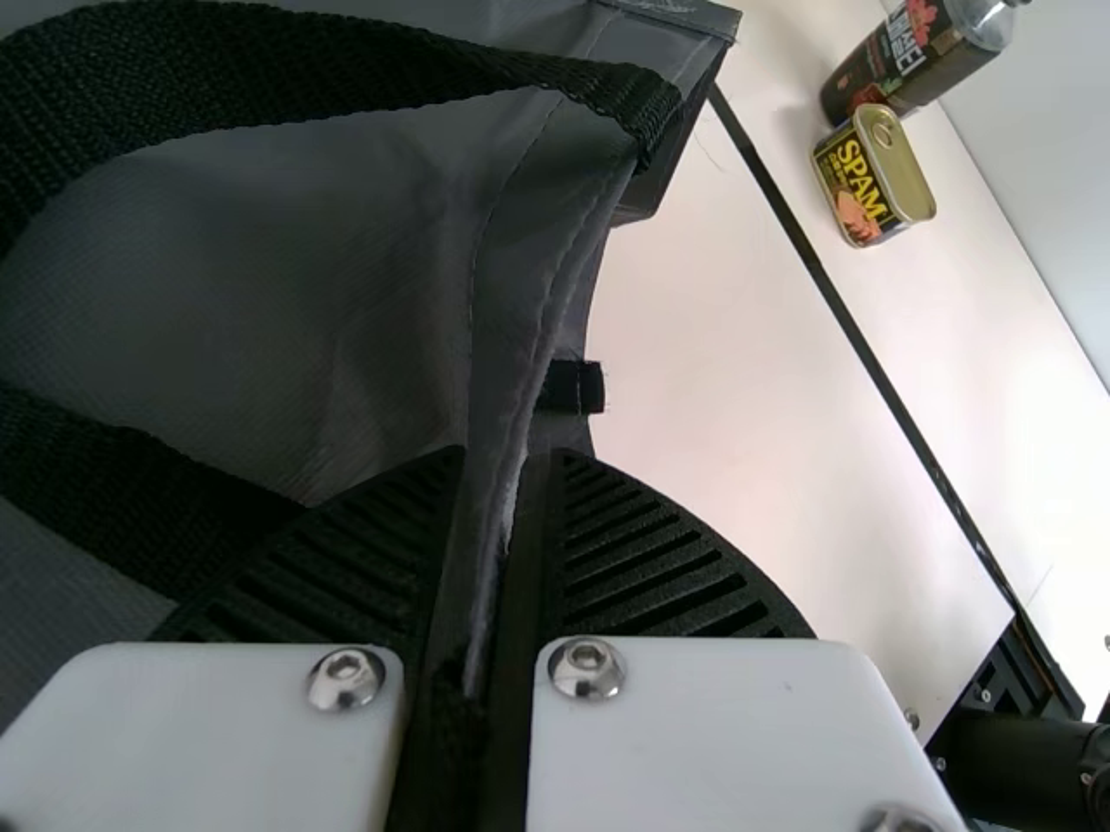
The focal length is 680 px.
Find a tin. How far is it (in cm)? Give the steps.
Location: (869, 172)
Edges: (847, 123), (897, 233)
Size in pixels = √((897 - 847)² + (233 - 123)²) = 121 px
Actual size ≈ 8.4 cm
Distance = focal length × actual size / size in pixels = 680 × 8.4 / 121 = 47.2 cm
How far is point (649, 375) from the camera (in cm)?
37.2
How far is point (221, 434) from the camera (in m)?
0.196
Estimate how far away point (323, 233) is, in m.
0.216
